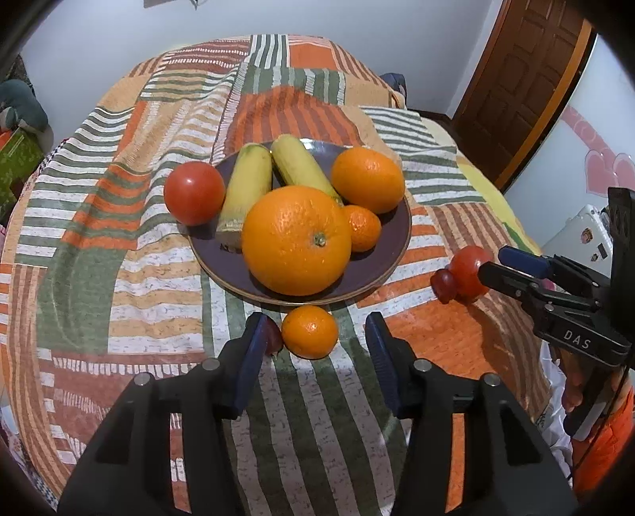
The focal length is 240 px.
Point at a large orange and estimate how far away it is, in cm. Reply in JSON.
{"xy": [296, 233], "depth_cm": 12.2}
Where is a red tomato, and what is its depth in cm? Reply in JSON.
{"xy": [195, 187], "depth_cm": 14.8}
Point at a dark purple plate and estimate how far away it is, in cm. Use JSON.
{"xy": [369, 269], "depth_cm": 17.3}
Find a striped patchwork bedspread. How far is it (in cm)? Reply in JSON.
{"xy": [296, 438], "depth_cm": 10.9}
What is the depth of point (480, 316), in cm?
17.3
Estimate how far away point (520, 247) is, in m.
0.249
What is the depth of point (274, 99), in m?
0.309
